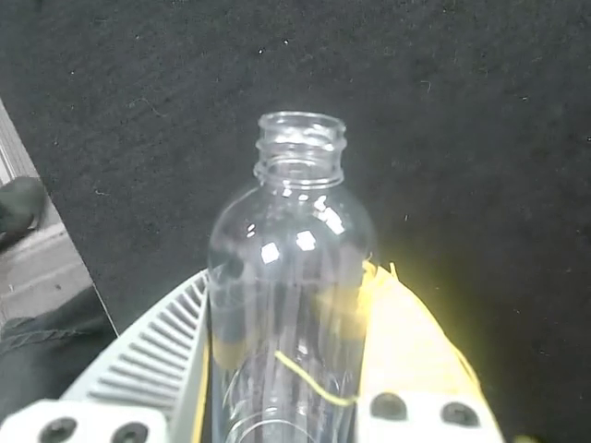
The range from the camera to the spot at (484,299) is 9 inches.
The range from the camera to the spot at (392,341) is 4 inches.
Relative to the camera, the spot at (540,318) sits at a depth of 9 inches.
